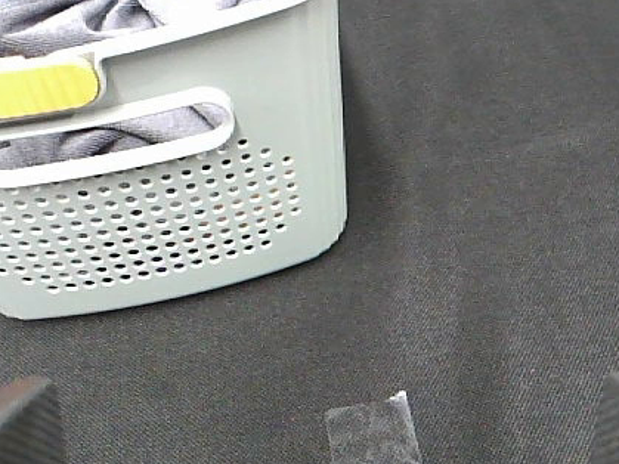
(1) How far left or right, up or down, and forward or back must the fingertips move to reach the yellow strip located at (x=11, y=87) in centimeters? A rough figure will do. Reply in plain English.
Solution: 12 cm left, 2 cm up and 20 cm forward in the gripper frame.
